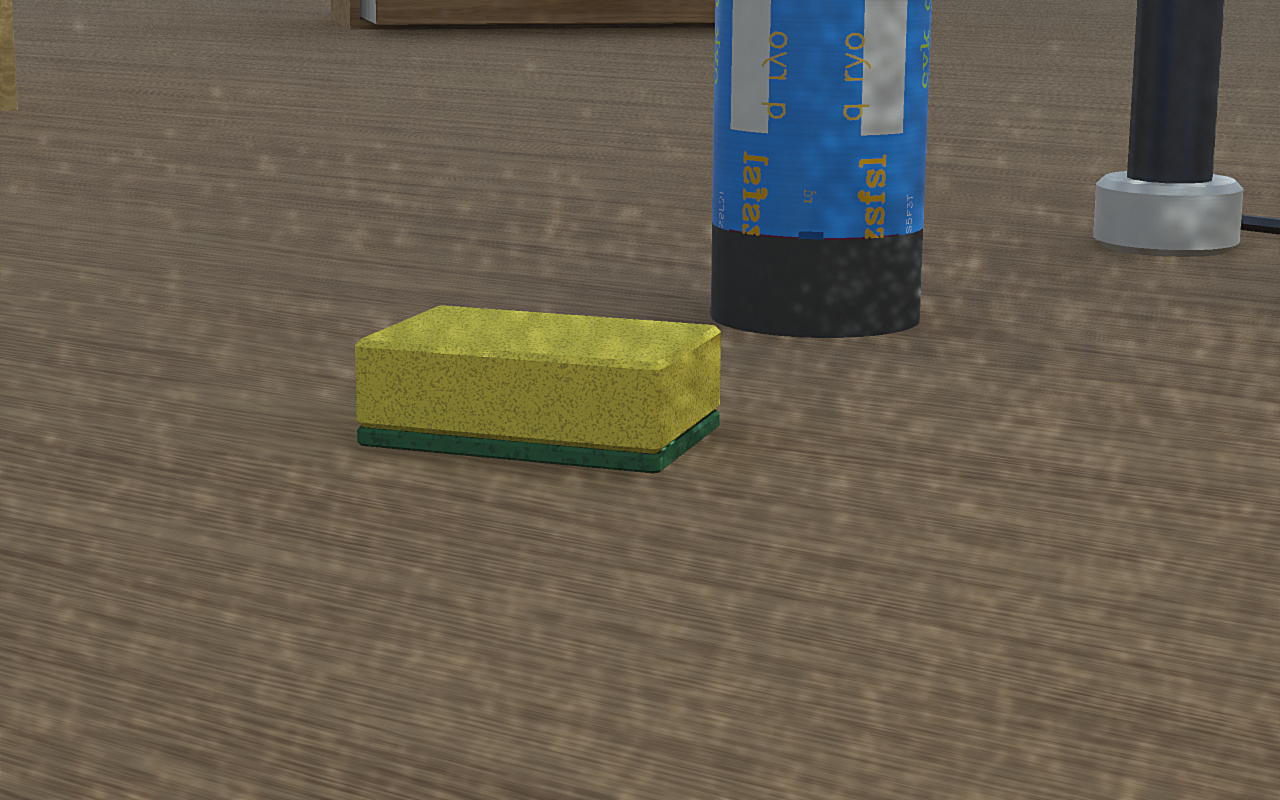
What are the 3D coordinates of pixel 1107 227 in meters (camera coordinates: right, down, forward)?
(0.235, -0.087, 1.105)

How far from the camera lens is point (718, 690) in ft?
1.616

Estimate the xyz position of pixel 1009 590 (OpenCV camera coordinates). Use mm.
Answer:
(95, 49, 565)

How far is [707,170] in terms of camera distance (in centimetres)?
141.2

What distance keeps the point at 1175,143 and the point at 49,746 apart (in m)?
0.768

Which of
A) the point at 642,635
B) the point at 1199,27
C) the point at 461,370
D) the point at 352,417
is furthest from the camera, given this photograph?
the point at 1199,27

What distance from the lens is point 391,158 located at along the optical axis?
146.1cm

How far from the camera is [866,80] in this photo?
2.830 ft

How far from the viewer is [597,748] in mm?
459

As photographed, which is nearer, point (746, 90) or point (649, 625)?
point (649, 625)

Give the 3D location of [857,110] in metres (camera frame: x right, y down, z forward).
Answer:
(0.086, -0.114, 0.864)

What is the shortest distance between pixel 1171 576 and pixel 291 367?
36.8 cm

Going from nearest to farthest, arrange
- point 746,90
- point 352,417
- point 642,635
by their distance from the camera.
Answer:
point 642,635, point 352,417, point 746,90

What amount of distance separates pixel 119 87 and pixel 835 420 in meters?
1.357

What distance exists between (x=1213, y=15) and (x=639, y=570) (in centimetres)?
61.9

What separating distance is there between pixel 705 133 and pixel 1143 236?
0.587 metres

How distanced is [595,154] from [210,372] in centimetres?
71.1

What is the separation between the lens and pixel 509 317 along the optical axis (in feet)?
2.419

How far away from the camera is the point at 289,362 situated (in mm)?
830

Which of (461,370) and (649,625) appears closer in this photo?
(649,625)

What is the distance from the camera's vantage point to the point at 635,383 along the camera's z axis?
0.670 meters

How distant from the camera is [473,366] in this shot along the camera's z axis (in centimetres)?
68.6

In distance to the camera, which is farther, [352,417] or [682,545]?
[352,417]
